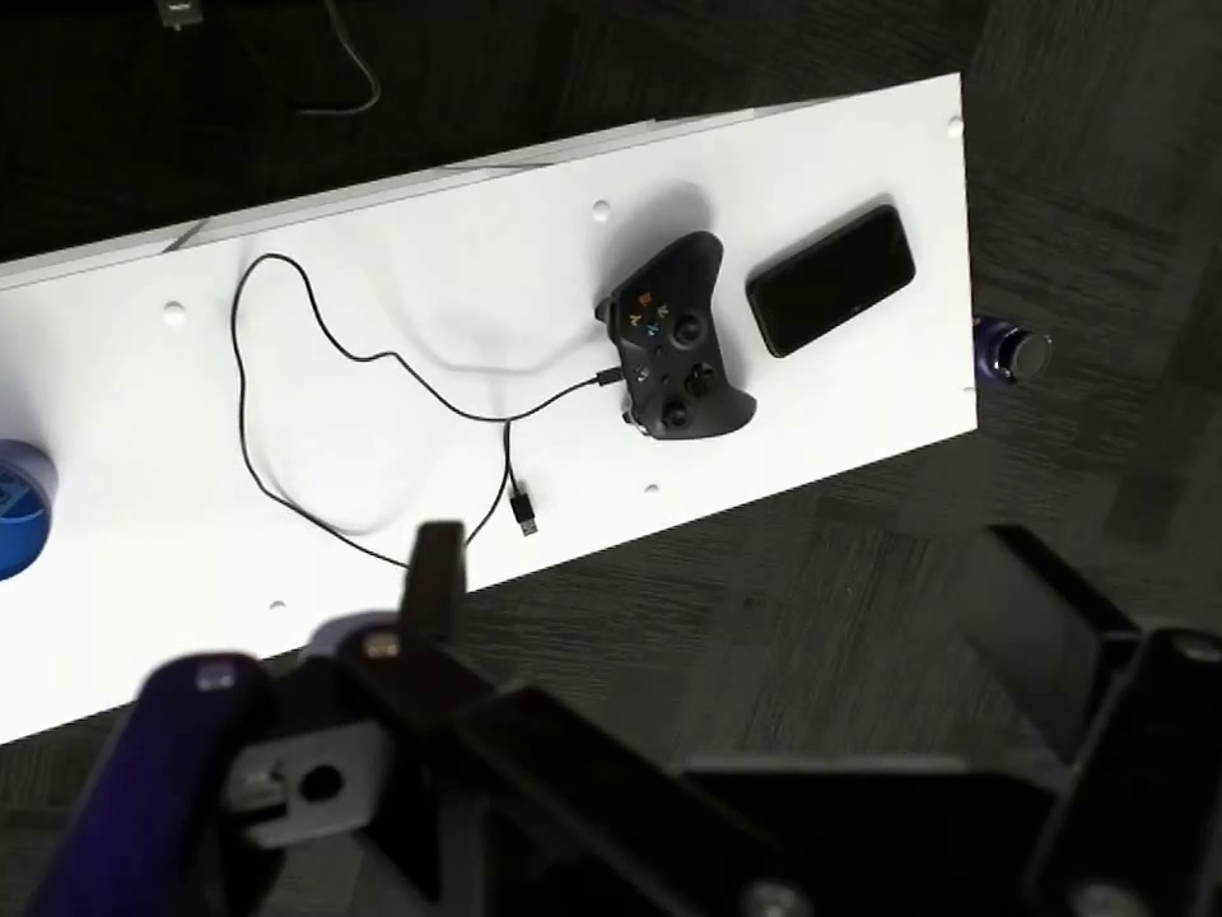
> From end to end, how long is the phone @ x=831, y=280 in meters? Return JSON.
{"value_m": 0.142}
> What's the depth to the cup @ x=8, y=549 in meters? Return JSON.
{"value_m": 0.555}
> How wide is the phone @ x=831, y=280 where the fingers would close on it in meters? Return JSON.
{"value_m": 0.069}
> How far would I have to move to get from the phone @ x=831, y=280 to the black game controller @ x=684, y=336 in a straight line in meters? Return JSON.
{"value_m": 0.155}
